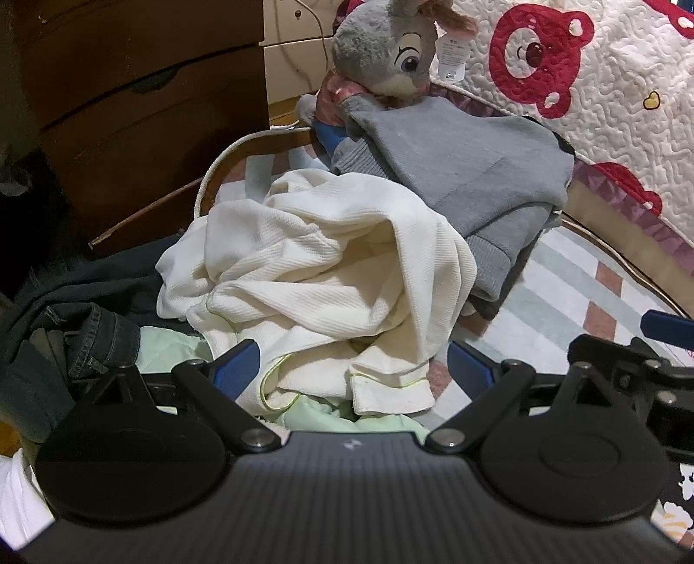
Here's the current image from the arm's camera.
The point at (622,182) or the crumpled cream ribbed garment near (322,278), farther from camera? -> the point at (622,182)
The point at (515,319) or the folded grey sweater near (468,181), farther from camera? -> the point at (515,319)
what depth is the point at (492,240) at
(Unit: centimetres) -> 36.0 centimetres
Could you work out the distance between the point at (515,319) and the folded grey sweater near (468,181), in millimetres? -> 224 millimetres
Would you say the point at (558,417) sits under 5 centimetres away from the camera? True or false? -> false
